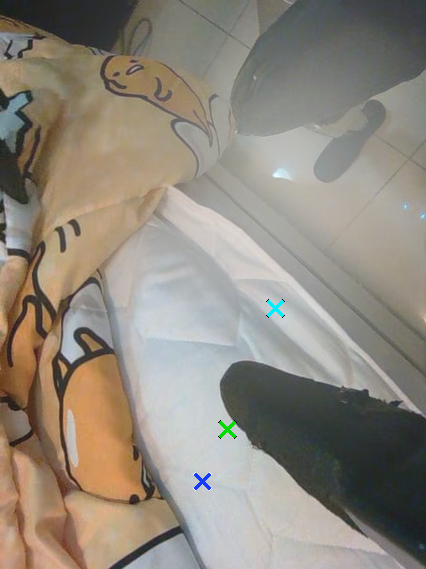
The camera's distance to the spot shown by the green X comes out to 0.295 m.
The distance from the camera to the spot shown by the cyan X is 0.356 m.
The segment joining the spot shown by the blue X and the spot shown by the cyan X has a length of 0.164 m.
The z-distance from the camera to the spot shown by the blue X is 0.298 m.
